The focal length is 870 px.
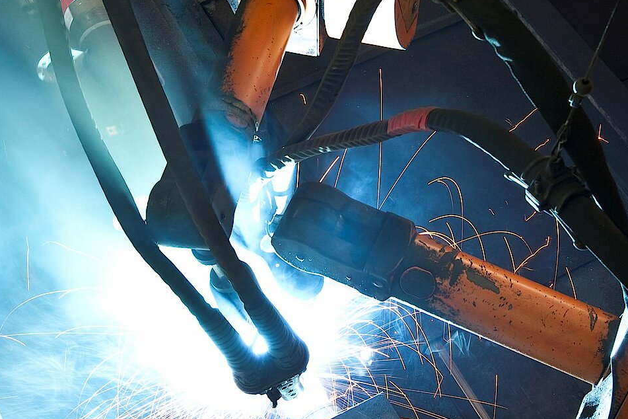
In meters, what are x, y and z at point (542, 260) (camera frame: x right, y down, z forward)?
(0.73, 0.16, 2.76)

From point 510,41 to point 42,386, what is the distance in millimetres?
2095

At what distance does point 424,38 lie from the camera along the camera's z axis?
3.29m

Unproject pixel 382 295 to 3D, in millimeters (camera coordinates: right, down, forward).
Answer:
(128, 158, 1633)

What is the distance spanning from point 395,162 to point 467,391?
2.74 feet

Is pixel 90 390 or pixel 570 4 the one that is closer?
pixel 90 390

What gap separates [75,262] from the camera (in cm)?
299

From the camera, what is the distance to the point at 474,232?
2.83 meters

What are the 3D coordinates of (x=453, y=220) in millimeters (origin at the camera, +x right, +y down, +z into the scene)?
(458, 34, 2858)

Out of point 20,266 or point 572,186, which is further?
point 20,266

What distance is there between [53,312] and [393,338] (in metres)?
1.10

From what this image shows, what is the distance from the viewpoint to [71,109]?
4.28ft

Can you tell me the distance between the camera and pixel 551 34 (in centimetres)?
319

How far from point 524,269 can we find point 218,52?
1.38m

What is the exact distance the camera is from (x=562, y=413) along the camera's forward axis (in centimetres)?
248

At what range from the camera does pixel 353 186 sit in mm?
2953

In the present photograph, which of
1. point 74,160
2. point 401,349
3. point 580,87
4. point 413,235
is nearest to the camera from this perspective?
point 580,87

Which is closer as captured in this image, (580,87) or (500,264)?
(580,87)

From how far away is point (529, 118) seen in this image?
3.07m

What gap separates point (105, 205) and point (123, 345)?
55cm

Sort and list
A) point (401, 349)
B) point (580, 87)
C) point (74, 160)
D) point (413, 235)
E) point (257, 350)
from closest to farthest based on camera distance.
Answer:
point (580, 87), point (257, 350), point (413, 235), point (401, 349), point (74, 160)

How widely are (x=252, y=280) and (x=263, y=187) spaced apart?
632 mm

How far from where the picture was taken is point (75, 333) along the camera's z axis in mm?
2849
